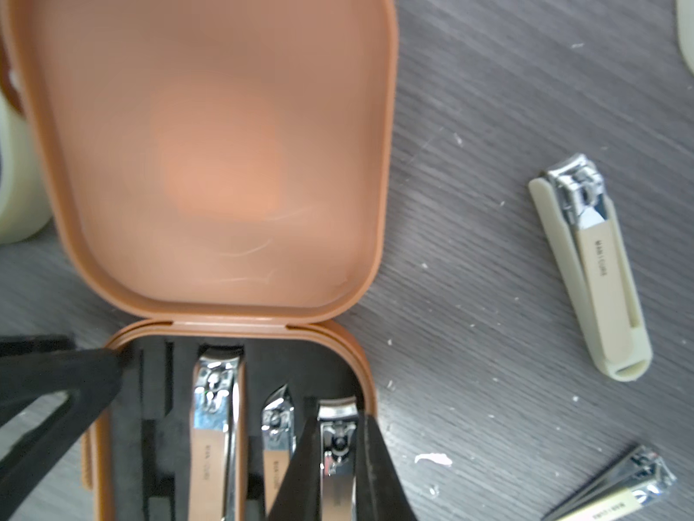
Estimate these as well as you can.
I want to know how far the point at (394, 194) is from the camera. 119 mm
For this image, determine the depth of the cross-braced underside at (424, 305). cross-braced underside not visible
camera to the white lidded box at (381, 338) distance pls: not in frame
What is the distance between the point at (328, 169) and the point at (271, 54), measured point to point? 33 mm
